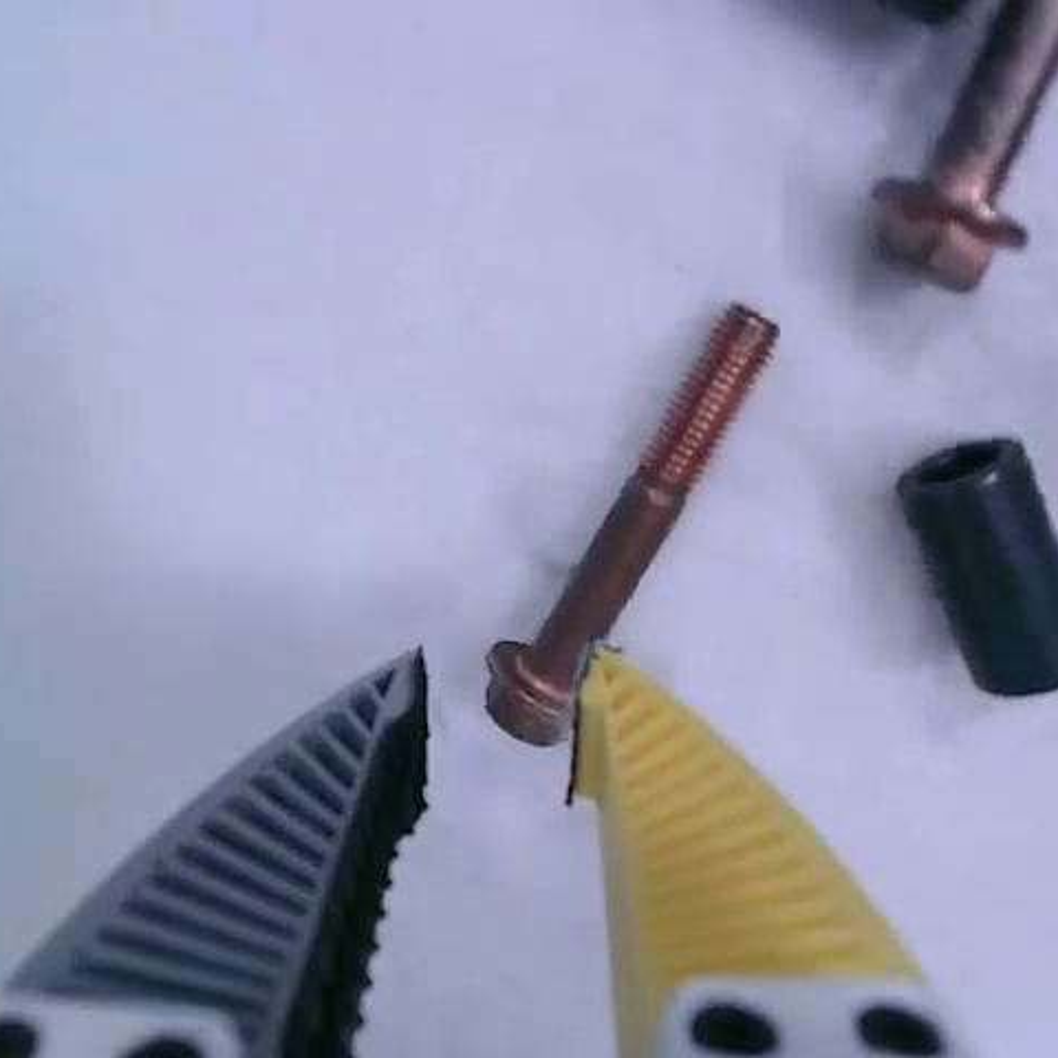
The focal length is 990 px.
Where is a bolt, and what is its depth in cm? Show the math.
Location: (642, 503)
Edge pixels: (507, 731), (738, 305)
Apparent span = √((738 - 507)² + (731 - 305)²) = 485 px
Real span ≈ 7.5 cm
Distance = focal length × real span / apparent span = 990 × 7.5 / 485 = 15.3 cm
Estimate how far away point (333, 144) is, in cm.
15.0
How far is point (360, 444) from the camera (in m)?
0.165
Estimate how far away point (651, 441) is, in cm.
15.7
